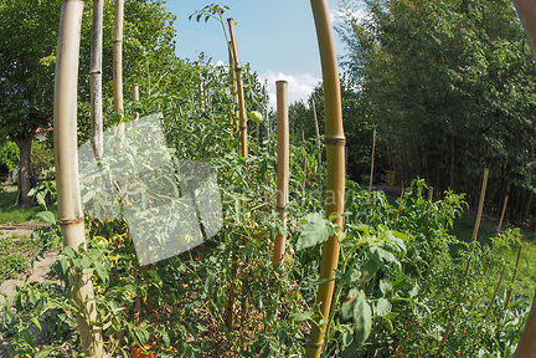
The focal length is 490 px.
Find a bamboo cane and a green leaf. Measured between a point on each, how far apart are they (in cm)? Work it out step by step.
Bamboo cane: at (281, 168), depth ≈ 169.2 cm
Green leaf: at (362, 318), depth ≈ 119.4 cm
Difference in the image plane ≈ 41.1 cm
Depth difference = 169.2 - 119.4 = 49.8 cm
Total distance = sqrt(difference in the image plane^2 + depth difference^2) = sqrt(41.1^2 + 49.8^2) = 64.6 cm
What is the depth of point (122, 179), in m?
1.870
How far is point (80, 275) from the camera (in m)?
1.528
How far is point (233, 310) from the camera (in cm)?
213.4
